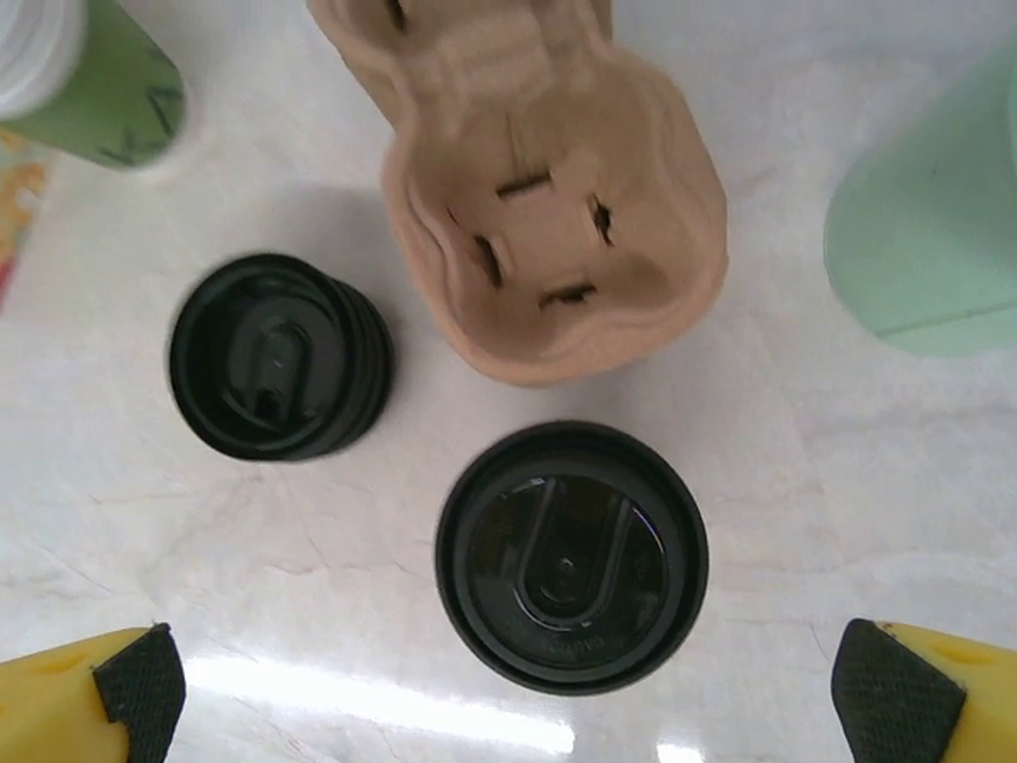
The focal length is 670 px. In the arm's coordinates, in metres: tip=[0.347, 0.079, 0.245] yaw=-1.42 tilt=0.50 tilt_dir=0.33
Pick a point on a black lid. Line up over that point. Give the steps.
Black lid: at (573, 538)
Where the gripper would land: (542, 533)
Error right in the picture ~ 0.009 m
Error up in the picture ~ -0.001 m
Picture right, in the arm's axes = (cos(yaw), sin(yaw)) = (cos(-1.42), sin(-1.42)) = (0.150, -0.989)
Picture up, in the arm's axes = (-sin(yaw), cos(yaw)) = (0.989, 0.150)
Move = error right * picture right + error up * picture up = 0.009 * (0.150, -0.989) + (-0.001) * (0.989, 0.150) = (0.000, -0.009) m
Goal = tip + move = (0.347, 0.079) + (0.000, -0.009) = (0.347, 0.070) m
Distance to move = sqrt(0.000**2 + (-0.009)**2) = 0.009 m
Lined up to begin with (within 0.02 m)? 0.009 < 0.02, so yes
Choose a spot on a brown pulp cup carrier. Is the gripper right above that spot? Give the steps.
Brown pulp cup carrier: at (555, 194)
Where the gripper would land: (542, 533)
Error right in the picture ~ 0.005 m
Error up in the picture ~ 0.125 m
Picture right, in the arm's axes = (cos(yaw), sin(yaw)) = (cos(-1.42), sin(-1.42)) = (0.150, -0.989)
Picture up, in the arm's axes = (-sin(yaw), cos(yaw)) = (0.989, 0.150)
Move = error right * picture right + error up * picture up = 0.005 * (0.150, -0.989) + 0.125 * (0.989, 0.150) = (0.124, 0.014) m
Goal = tip + move = (0.347, 0.079) + (0.124, 0.014) = (0.471, 0.093) m
Distance to move = sqrt(0.124**2 + 0.014**2) = 0.125 m
Lined up (within 0.02 m)? 0.125 >= 0.02, so no
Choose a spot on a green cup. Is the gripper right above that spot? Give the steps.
Green cup: at (934, 245)
Where the gripper would land: (542, 533)
Error right in the picture ~ 0.132 m
Error up in the picture ~ 0.093 m
Picture right, in the arm's axes = (cos(yaw), sin(yaw)) = (cos(-1.42), sin(-1.42)) = (0.150, -0.989)
Picture up, in the arm's axes = (-sin(yaw), cos(yaw)) = (0.989, 0.150)
Move = error right * picture right + error up * picture up = 0.132 * (0.150, -0.989) + 0.093 * (0.989, 0.150) = (0.112, -0.117) m
Goal = tip + move = (0.347, 0.079) + (0.112, -0.117) = (0.459, -0.038) m
Distance to move = sqrt(0.112**2 + (-0.117)**2) = 0.162 m
Lined up (within 0.02 m)? 0.162 >= 0.02, so no
